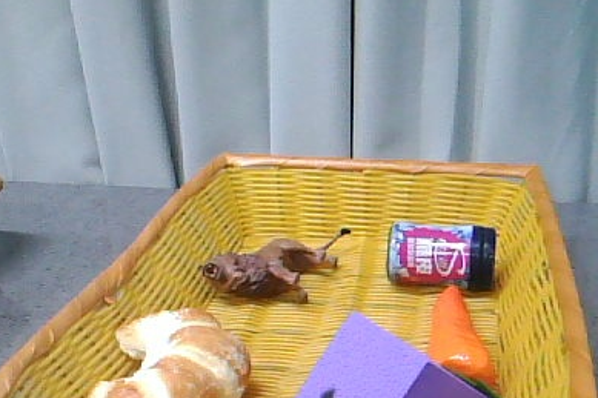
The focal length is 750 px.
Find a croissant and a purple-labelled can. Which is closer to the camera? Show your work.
Croissant: at (192, 375), depth ≈ 40.8 cm
Purple-labelled can: at (425, 254), depth ≈ 55.5 cm
Compare the depths: 40.8 < 55.5
Answer: croissant
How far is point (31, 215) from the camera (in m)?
0.779
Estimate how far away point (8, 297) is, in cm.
61.1
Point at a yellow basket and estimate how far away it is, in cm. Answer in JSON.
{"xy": [245, 200], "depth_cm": 66.9}
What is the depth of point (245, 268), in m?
0.556
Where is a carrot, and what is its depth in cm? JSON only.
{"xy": [455, 346], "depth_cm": 43.7}
